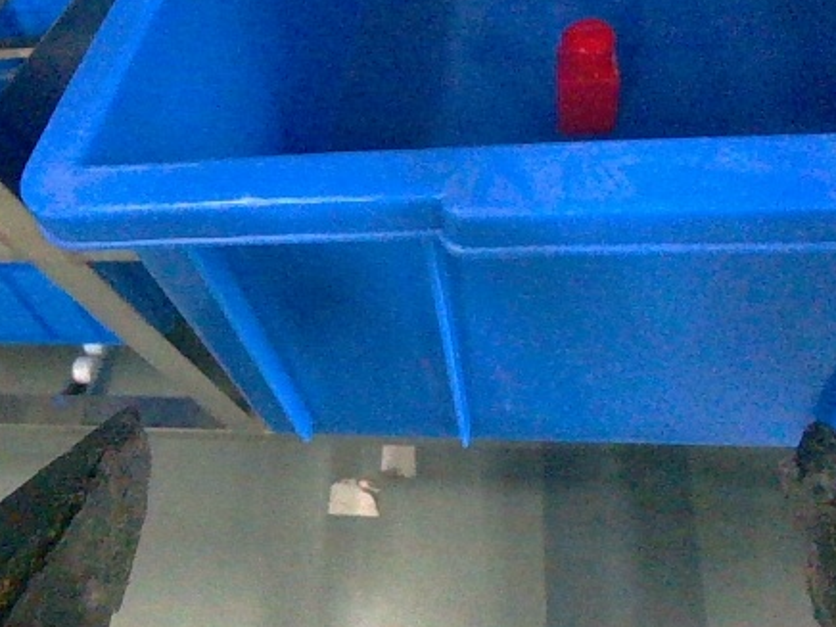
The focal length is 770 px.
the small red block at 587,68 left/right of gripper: Right.
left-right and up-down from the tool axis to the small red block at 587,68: Right: 0.08 metres, then down: 0.04 metres.
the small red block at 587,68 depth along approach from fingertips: 0.30 metres.
